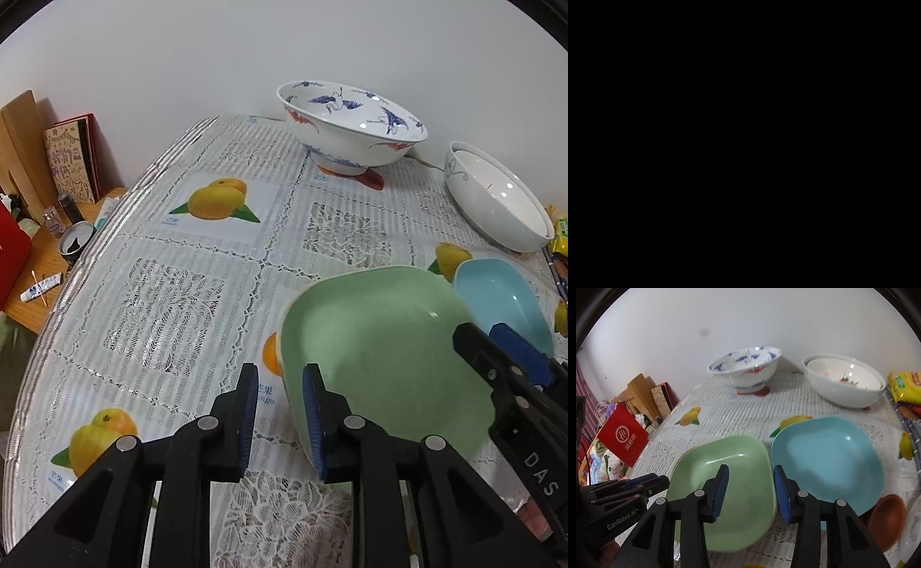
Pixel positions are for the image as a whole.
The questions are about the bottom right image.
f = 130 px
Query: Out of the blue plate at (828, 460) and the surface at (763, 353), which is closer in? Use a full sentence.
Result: Comparing the blue plate at (828, 460) with the surface at (763, 353), the nearer to the camera is the blue plate at (828, 460).
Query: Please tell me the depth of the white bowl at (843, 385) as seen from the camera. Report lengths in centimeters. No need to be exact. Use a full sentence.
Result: Judging by eye, the white bowl at (843, 385) is 16 centimetres from the camera.
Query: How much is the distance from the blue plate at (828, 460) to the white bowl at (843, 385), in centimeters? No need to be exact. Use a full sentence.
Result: From the blue plate at (828, 460) to the white bowl at (843, 385) it is 12 centimetres.
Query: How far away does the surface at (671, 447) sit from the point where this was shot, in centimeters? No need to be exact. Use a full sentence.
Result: Looking through the camera, the surface at (671, 447) is about 24 centimetres away.
